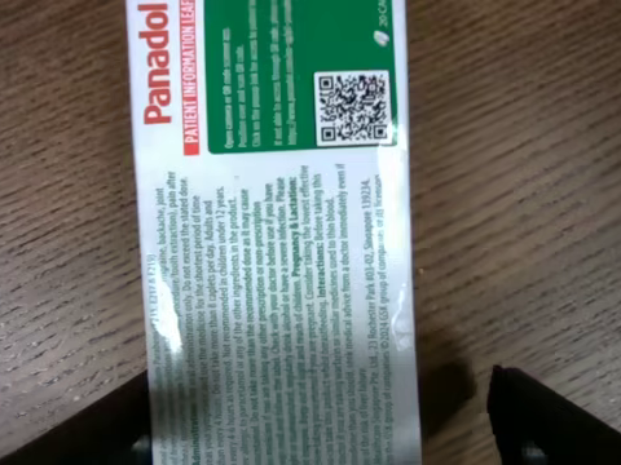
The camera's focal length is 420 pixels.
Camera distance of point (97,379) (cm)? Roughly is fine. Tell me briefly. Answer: In this image, the depth of point (97,379) is roughly 10 cm.
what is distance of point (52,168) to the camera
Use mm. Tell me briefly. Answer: Point (52,168) appears at a camera distance of 104 mm.
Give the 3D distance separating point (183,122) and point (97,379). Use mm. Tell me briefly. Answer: A straight line from point (183,122) to point (97,379) would be 67 mm long.
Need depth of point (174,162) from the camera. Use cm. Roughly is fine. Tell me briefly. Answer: The range from the camera to point (174,162) is 8 cm.
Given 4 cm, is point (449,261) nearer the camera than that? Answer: no
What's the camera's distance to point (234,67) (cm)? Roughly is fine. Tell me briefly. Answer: The estimated depth of point (234,67) from the camera is 8 cm.
